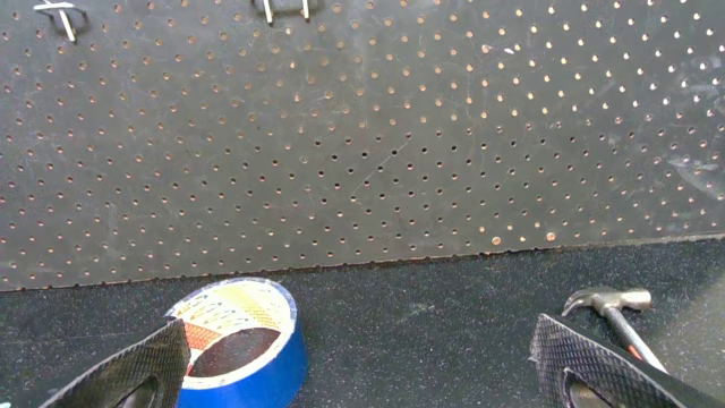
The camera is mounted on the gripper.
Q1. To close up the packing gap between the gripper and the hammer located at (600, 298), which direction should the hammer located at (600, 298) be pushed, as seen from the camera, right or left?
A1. left

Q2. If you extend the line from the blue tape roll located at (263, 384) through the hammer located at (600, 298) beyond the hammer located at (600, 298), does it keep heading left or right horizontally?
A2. right

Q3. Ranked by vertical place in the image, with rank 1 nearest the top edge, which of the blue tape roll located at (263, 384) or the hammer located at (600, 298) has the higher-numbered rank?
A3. the blue tape roll

